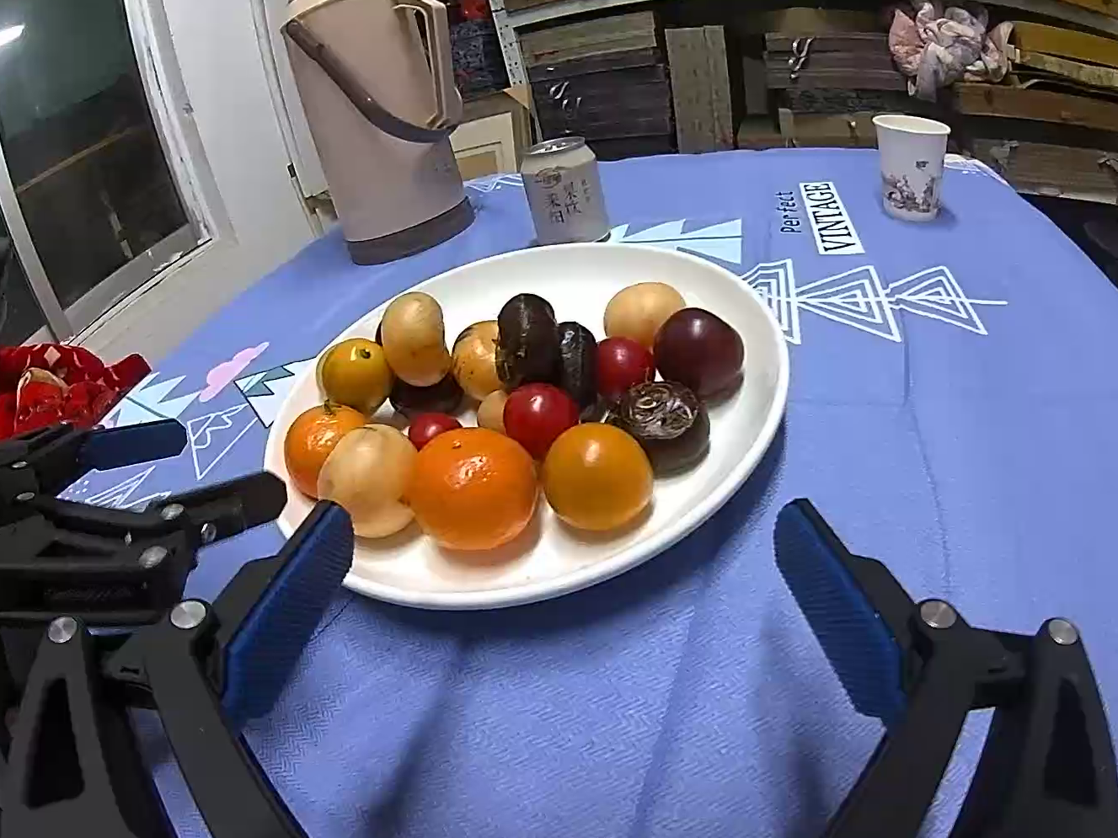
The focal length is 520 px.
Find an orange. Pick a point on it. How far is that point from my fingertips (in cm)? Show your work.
Where the fingertips would meet: pixel (566, 504), depth ~ 12.9 cm
Orange: pixel (474, 488), depth ~ 16.8 cm
Forward = object depth - fingertip depth = 16.8 - 12.9 = 3.9 cm
Right of the fingertips ~ -3.0 cm
Down from the fingertips ~ 0.6 cm
Total distance = sqrt(forward**2 + right**2 + down**2) = sqrt(3.9**2 + (-3.0)**2 + 0.6**2) = 5.0 cm
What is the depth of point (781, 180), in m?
0.485
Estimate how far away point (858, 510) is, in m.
0.168
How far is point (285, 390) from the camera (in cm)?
34.3
